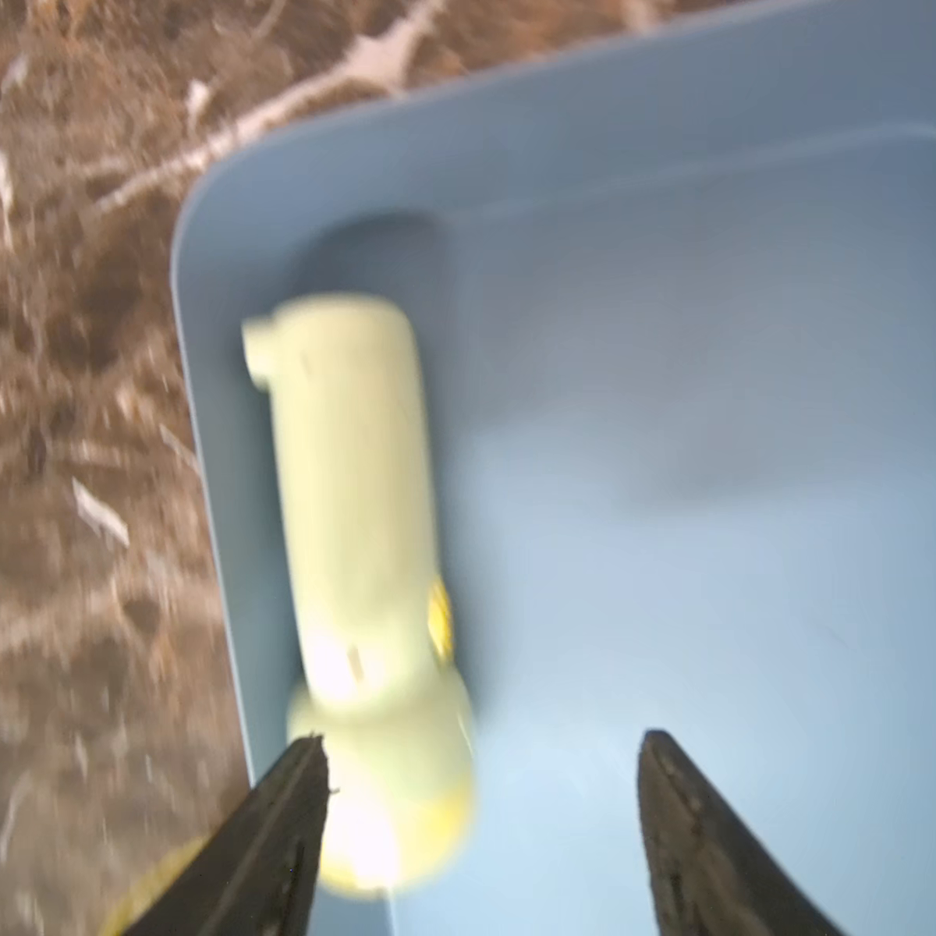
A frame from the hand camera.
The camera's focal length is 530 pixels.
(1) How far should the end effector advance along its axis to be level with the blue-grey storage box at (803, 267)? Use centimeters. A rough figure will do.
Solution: 7 cm
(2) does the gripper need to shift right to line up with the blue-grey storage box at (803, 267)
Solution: Yes
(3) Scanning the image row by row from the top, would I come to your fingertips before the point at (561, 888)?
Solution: Yes
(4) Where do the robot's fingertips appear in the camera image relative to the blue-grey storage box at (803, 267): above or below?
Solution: Below
